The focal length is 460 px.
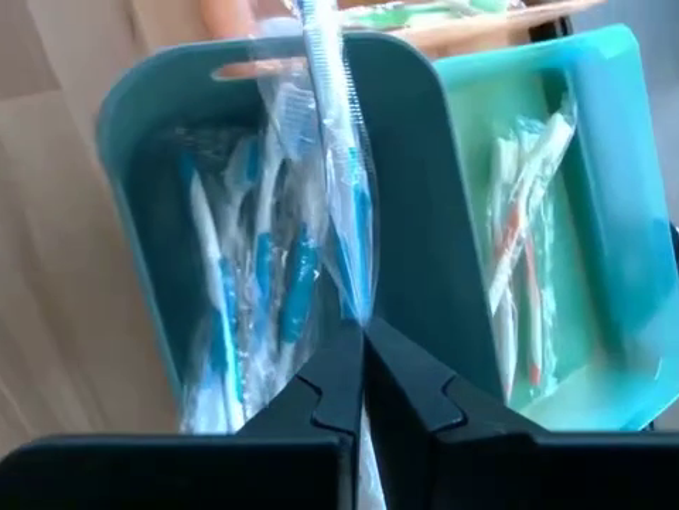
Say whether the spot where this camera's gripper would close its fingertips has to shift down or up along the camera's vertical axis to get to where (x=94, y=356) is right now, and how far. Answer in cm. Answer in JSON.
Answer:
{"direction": "down", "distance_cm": 2.9}

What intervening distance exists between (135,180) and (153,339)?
0.252 ft

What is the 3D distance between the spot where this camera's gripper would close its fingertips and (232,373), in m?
0.092

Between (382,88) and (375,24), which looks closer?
(382,88)

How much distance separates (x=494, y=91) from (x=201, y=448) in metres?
0.334

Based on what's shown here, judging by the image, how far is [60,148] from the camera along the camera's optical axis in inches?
7.87

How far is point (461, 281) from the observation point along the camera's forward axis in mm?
226

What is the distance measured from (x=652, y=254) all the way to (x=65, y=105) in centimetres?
38.0

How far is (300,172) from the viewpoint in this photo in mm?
204

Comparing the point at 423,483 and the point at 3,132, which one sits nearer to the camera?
the point at 423,483

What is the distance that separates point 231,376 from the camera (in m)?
0.181

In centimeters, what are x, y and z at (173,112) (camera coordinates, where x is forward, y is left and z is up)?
(20.1, 7.4, 6.4)

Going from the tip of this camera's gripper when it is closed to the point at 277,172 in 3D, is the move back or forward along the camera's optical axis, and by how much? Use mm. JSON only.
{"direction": "forward", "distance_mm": 96}

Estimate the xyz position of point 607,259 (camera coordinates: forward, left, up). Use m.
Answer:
(0.359, -0.207, -0.004)

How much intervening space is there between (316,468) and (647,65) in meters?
2.491

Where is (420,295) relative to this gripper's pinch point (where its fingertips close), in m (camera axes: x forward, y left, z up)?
(0.142, -0.037, -0.003)

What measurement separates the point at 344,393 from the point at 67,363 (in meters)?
0.185

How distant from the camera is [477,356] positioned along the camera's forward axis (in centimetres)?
23.2

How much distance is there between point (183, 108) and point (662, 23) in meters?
2.550

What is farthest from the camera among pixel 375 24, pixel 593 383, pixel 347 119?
pixel 593 383

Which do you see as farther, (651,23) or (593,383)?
(651,23)

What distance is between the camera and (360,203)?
0.109 m

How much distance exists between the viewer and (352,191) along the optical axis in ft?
0.356

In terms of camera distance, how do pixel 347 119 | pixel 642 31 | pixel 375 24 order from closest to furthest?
1. pixel 347 119
2. pixel 375 24
3. pixel 642 31

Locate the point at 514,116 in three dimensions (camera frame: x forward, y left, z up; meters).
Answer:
(0.330, -0.124, 0.099)

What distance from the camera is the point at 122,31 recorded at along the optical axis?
21.3 cm

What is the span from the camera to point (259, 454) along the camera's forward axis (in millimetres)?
34
